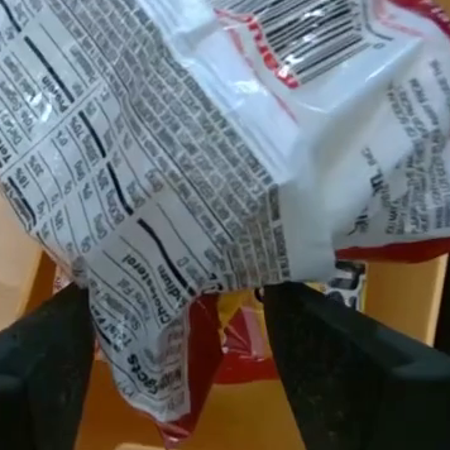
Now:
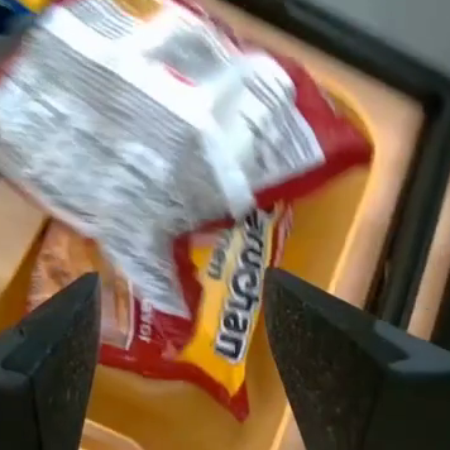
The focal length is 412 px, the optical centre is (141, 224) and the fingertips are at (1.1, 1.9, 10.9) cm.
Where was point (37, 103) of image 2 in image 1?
[28, 46]
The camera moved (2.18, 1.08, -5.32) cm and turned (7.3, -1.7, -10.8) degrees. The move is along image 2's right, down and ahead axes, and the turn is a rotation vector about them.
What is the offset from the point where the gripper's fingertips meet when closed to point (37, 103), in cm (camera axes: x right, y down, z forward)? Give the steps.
Match in image 1: (28, 46)
Lens distortion: small
Without the rotation = (28, 46) rotated by (-7.3, 1.7, 10.8) degrees = (75, 90)
Disparity in x = 75 - 37 = 38 px
Pixels from centre = 75 - 141 = -66 px
Depth = (focal length * move right - pixels from centre * move ahead) / disparity = (412 * 2.18 - (-66) * (-5.32)) / 38 = (898.16 - 351.12) / 38 = 547.04 / 38 = 14.4 cm
Right of the camera = (x - centre x) * depth / focal length = (37 - 141) * 14.4 / 412 = -3.6 cm
Down from the camera = (y - centre y) * depth / focal length = (103 - 224) * 14.4 / 412 = -4.2 cm
From the fingertips = (right, down, depth) - fingertips = (-3.6, -4.2, 14.4) - (1.1, 1.9, 10.9) = (-4.7, -6.1, 3.5) cm
Is that point where the fingertips would close? no
